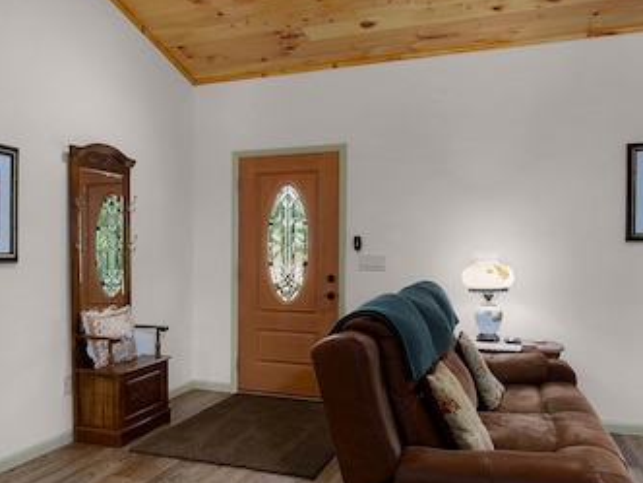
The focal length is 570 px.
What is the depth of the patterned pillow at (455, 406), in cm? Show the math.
Endpoints: (438, 361), (487, 451)
Actual span: about 35.5 cm
Span in pixels = sqrt((487 - 438)^2 + (451 - 361)^2) = 102 px
Distance = focal length * actual span / span in pixels = 570 * 35.5 / 102 = 198.4 cm
